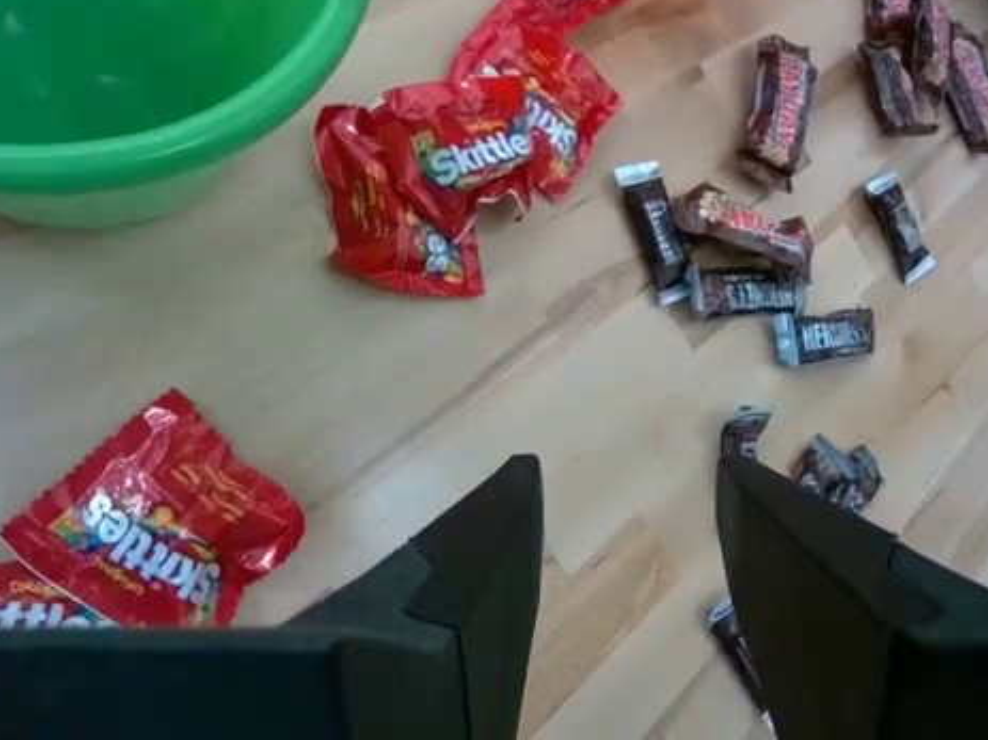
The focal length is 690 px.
[request] Which thirds line could the red sweet packet at (163, 525) reach without crossing the centre of the frame: left or right?
a) left
b) right
[reply] a) left
[request] If you were aiming the camera, would you swing it left or right to put the red sweet packet at (163, 525) dead centre?
a) left
b) right
[reply] a) left
[request] In standard image coordinates, is the x value of the green bucket at (82, 86) less than half the image width?
a) yes
b) no
[reply] a) yes
